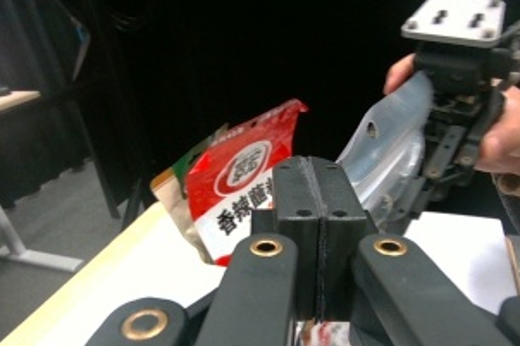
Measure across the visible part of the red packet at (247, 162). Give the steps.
True size ≈ 17.3 cm
Edges: (198, 233), (291, 100)
Size in pixels = √((291 − 198)² + (233 − 100)²) = 162 px
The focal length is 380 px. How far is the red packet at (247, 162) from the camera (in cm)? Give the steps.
Depth = focal length × true size ÷ size in pixels = 380 × 17.3 ÷ 162 = 40.6 cm
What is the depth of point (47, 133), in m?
2.295
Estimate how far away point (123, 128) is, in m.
1.426
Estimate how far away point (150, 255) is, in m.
0.552
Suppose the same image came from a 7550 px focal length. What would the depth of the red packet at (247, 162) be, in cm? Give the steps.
Depth = focal length × true size ÷ size in pixels = 7550 × 17.3 ÷ 162 = 806.3 cm
